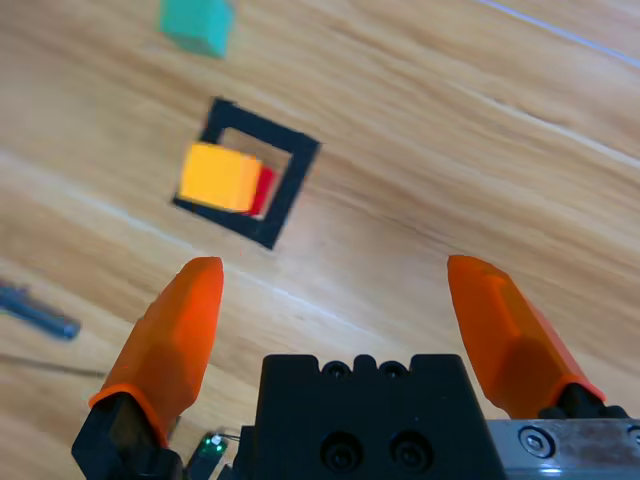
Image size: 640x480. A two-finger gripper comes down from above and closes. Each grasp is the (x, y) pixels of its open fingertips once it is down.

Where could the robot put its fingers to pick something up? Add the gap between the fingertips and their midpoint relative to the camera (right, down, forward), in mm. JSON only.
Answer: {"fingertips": [[217, 231], [236, 128]], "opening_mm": 78, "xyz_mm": [-70, -51, 294]}

